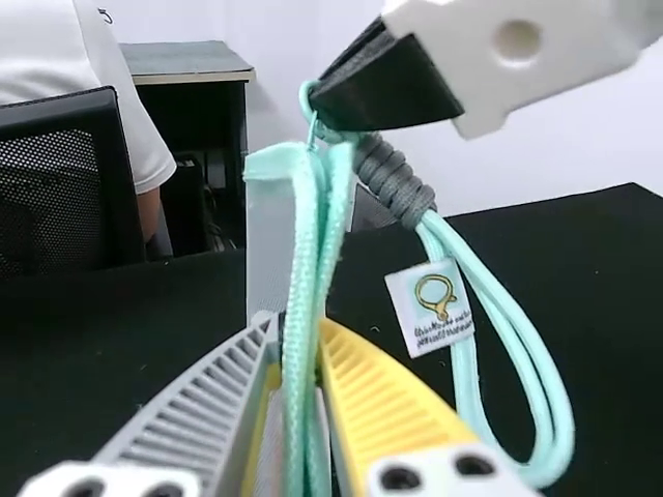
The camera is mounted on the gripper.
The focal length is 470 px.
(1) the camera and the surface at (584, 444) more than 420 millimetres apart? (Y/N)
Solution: N
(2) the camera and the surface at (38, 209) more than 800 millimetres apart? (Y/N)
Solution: N
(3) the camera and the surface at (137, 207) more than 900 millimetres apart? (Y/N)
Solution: N
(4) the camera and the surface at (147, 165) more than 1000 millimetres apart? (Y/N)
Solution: N
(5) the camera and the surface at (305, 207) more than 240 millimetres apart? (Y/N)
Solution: N
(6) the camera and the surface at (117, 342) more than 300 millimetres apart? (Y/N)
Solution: Y
